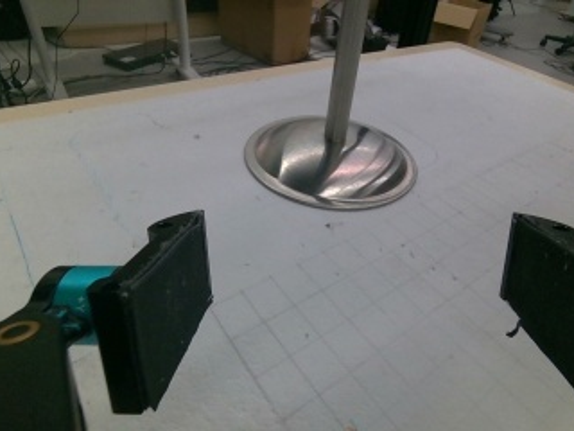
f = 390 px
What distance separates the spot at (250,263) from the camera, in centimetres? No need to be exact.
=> 24 cm.
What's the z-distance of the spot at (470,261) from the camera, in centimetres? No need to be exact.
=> 25 cm.
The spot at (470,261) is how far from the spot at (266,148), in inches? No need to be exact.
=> 7 in.
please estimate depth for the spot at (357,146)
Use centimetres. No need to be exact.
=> 34 cm.
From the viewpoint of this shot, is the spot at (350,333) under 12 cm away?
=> No.
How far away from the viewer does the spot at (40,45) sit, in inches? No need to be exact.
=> 63 in.
